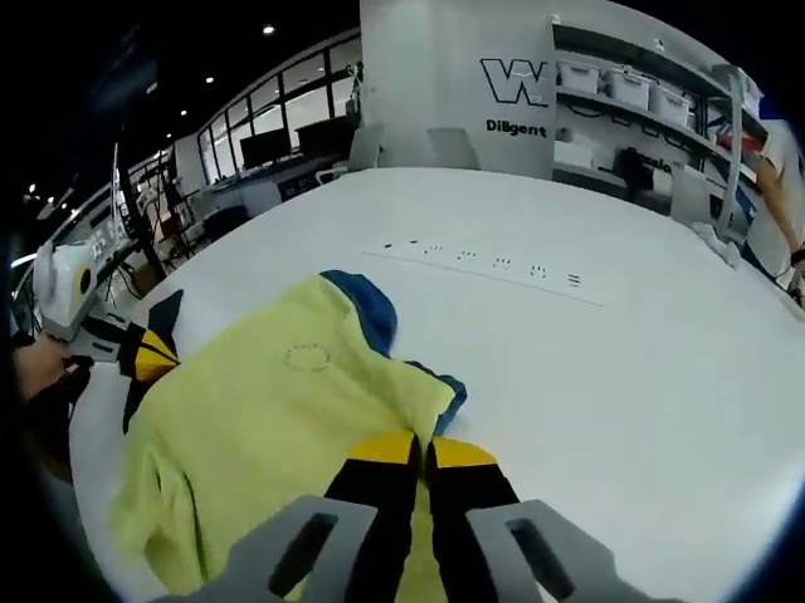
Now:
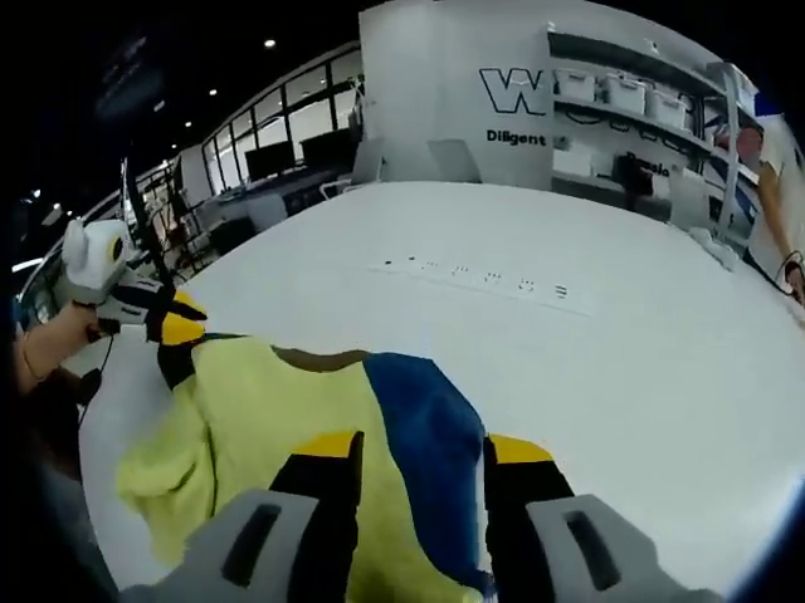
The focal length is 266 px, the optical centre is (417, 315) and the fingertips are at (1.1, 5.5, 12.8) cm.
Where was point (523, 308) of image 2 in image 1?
[532, 295]
